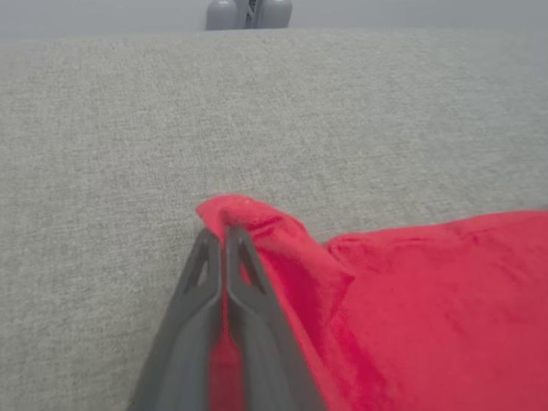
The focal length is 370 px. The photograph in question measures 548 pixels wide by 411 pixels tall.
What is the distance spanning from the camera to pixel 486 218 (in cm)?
15.3

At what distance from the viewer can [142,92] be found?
0.167m

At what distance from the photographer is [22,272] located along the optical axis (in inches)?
4.06

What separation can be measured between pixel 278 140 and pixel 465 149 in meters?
0.094

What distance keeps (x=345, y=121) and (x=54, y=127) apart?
13.1cm

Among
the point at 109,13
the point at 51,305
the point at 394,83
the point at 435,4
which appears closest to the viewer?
the point at 51,305

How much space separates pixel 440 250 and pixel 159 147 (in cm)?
11.3

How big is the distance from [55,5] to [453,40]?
416mm

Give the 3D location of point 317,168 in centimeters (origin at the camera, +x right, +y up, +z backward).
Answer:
(1.8, 1.6, -15.8)

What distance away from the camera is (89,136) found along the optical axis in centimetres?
14.2

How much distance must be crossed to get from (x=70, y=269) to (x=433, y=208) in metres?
0.139

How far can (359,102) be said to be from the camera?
19.6 cm

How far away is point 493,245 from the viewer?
0.472ft

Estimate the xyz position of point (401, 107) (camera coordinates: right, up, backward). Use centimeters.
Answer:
(6.6, 5.1, -20.1)

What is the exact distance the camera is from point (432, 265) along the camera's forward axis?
5.28 inches

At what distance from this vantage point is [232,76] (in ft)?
0.619

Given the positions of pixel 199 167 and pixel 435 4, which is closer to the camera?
pixel 199 167

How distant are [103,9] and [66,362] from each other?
456 millimetres

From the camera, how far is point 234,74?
7.49 inches

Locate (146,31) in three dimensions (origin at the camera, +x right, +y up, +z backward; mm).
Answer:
(-165, 226, -461)

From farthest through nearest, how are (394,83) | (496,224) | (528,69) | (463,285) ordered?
(528,69) → (394,83) → (496,224) → (463,285)

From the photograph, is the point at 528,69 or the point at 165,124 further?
the point at 528,69
